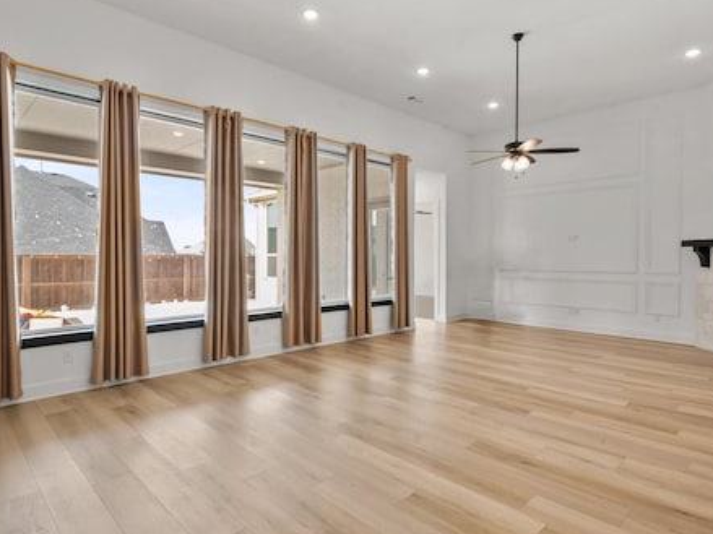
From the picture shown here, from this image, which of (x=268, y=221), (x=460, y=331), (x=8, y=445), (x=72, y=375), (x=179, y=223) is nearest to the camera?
(x=8, y=445)

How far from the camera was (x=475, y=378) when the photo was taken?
421cm

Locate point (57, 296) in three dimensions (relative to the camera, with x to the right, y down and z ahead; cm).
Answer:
(-261, 25, 378)

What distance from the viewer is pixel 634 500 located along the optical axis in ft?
7.06

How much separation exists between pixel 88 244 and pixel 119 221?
363mm

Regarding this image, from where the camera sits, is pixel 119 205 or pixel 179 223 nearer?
pixel 119 205

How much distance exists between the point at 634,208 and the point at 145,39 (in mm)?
6544

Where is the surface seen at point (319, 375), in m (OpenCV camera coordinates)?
(-0.37, 1.06, 4.30)

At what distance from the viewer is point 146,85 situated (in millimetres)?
4099

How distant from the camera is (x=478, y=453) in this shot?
2626 millimetres

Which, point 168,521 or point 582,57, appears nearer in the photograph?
point 168,521

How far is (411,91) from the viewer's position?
5987 mm

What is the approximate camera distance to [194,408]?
337 centimetres

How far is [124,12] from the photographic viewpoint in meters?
3.96

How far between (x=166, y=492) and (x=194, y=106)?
3.59 m

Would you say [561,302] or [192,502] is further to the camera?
[561,302]

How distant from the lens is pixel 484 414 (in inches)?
128

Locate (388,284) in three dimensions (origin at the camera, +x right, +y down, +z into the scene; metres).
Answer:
(0.50, 0.27, 6.93)

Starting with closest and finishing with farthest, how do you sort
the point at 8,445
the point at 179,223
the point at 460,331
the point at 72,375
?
the point at 8,445
the point at 72,375
the point at 179,223
the point at 460,331

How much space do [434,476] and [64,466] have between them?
2.03 metres

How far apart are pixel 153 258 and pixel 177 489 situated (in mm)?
2725

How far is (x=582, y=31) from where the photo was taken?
14.2ft

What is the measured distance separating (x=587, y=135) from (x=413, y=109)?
272cm
